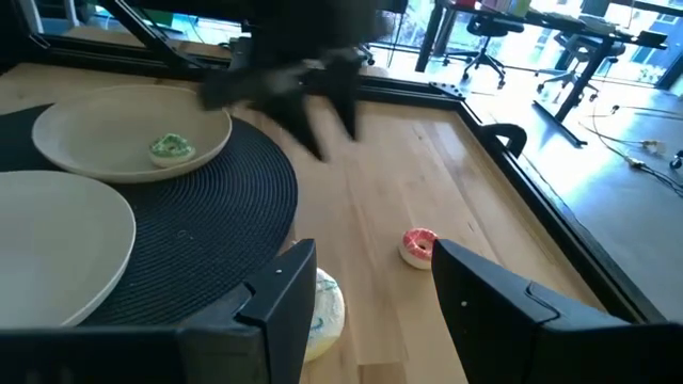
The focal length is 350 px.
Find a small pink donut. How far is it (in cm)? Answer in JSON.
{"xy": [418, 245], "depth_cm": 35.8}
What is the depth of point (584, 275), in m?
0.390
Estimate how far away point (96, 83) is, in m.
0.513
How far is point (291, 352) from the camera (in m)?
0.077
